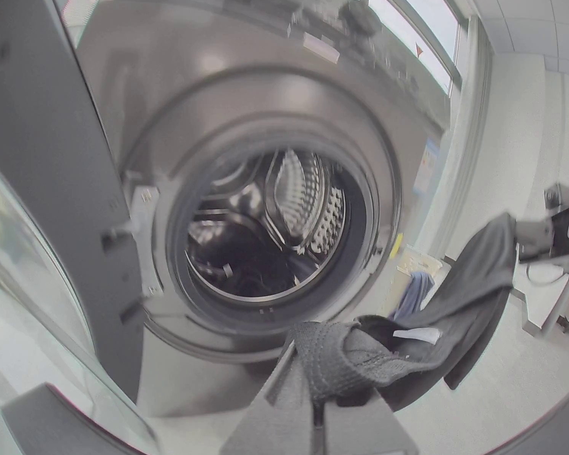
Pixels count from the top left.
Given pixel column 459, row 75 and pixel column 166, row 306, the farther one from the lens is pixel column 459, row 75.
The estimated depth of pixel column 335, row 122 from the camera is 232mm.
Pixel column 387, row 178 lies at roughly 299mm from the camera.
Between pixel column 152, row 133 and pixel column 179, row 230, the more distant from the lens is pixel column 179, row 230.
The depth of pixel column 183, row 151 is 183mm.
